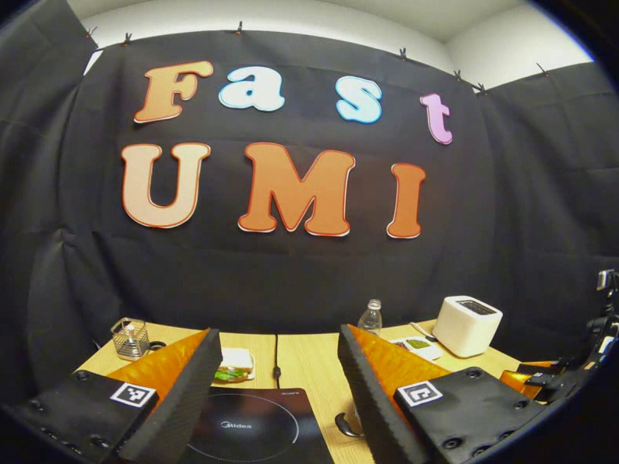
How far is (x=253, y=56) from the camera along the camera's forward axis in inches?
28.19

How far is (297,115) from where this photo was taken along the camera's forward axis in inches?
30.14

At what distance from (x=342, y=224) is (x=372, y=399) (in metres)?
0.762

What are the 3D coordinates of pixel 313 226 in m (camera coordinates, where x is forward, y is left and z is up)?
(0.801, -0.013, 0.021)

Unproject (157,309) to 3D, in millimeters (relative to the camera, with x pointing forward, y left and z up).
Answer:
(718, 521, -319)

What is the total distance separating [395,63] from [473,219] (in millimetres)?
879

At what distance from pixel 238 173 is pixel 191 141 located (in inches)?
8.19

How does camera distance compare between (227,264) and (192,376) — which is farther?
(227,264)

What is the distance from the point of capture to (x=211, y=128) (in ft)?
2.318

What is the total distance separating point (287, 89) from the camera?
754mm

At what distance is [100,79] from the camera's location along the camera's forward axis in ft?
1.756

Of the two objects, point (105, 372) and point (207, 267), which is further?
point (207, 267)

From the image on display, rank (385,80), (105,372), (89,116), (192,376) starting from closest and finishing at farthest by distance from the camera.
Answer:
(192,376) → (105,372) → (89,116) → (385,80)

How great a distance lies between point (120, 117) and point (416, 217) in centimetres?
119.6

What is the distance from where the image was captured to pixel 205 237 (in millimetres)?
734

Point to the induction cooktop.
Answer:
(257, 432)

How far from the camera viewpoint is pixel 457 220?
0.946 metres

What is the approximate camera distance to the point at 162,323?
730 mm
